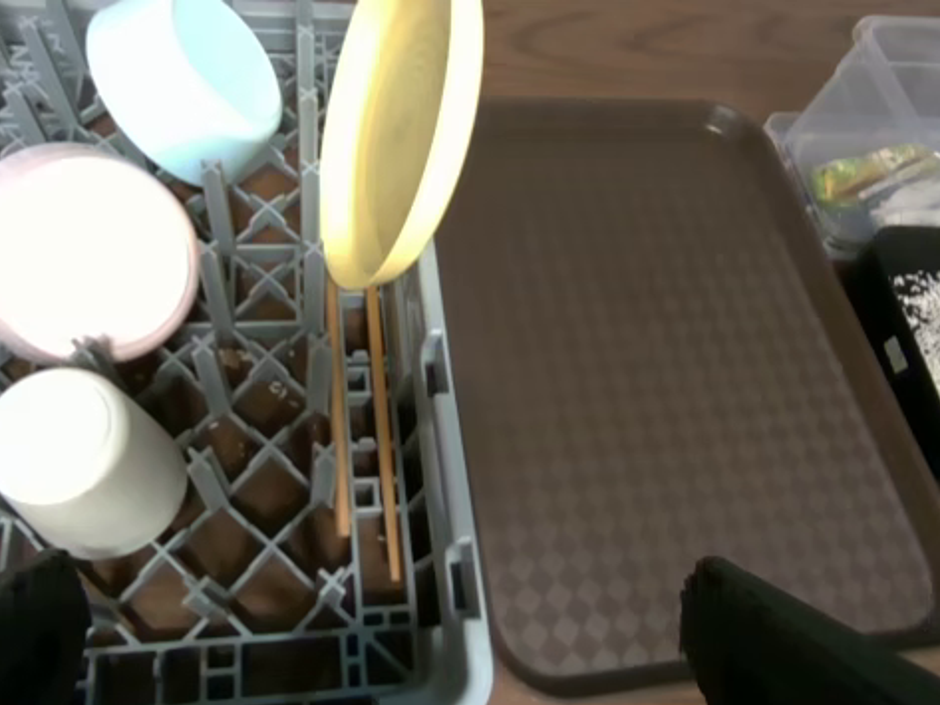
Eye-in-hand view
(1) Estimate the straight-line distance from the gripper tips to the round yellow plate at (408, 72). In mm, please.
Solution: around 311 mm
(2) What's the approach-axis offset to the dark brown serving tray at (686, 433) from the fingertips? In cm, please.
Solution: around 27 cm
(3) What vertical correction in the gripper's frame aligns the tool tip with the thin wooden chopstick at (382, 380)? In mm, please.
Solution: down: 104 mm
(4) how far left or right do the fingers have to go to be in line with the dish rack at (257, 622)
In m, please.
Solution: left: 0.06 m
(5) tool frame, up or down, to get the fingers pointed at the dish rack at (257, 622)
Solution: down
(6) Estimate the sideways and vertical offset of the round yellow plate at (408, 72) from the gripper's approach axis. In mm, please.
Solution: right: 12 mm and up: 58 mm
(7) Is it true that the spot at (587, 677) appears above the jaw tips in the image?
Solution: no
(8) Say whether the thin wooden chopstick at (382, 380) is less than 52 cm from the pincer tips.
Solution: yes
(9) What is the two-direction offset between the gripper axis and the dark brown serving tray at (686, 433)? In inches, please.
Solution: right: 7 in and down: 6 in
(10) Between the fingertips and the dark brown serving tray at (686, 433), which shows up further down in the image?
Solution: the fingertips
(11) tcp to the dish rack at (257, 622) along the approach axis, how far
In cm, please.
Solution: around 16 cm
